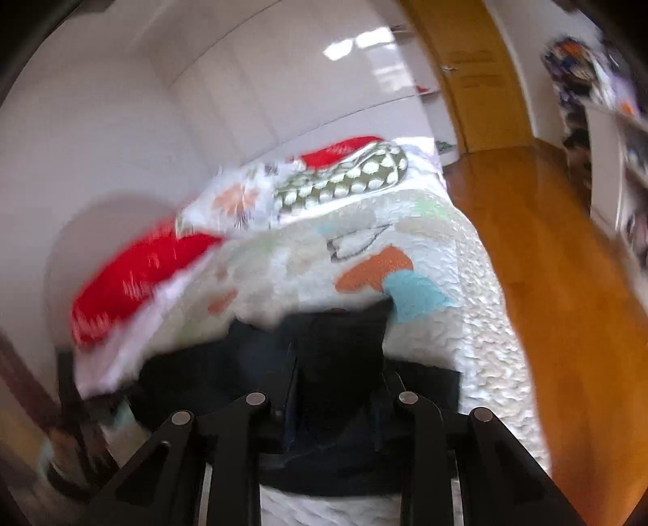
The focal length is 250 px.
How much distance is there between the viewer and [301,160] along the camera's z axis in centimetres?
97.4

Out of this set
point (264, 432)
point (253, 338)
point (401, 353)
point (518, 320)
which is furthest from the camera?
point (518, 320)

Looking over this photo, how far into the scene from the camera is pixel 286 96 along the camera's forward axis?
164.8 cm

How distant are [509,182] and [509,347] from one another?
1.804 metres

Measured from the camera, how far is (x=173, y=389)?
0.331 m

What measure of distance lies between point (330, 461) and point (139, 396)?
30.6 cm

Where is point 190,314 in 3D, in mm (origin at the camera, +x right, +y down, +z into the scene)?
(-341, 68, 563)

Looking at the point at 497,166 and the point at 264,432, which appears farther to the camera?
the point at 497,166

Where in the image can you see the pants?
(324, 344)

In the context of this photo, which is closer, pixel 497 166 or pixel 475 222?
pixel 475 222

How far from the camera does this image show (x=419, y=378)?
207 mm

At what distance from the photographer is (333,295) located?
1.190 feet

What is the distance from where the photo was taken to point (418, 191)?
547 mm

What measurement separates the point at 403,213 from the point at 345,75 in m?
1.816

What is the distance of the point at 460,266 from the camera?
13.18 inches

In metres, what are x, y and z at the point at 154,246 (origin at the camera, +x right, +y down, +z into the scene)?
(-0.668, -0.160, 0.808)

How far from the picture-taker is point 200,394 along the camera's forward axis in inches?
11.99

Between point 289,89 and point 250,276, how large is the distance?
194.0 centimetres
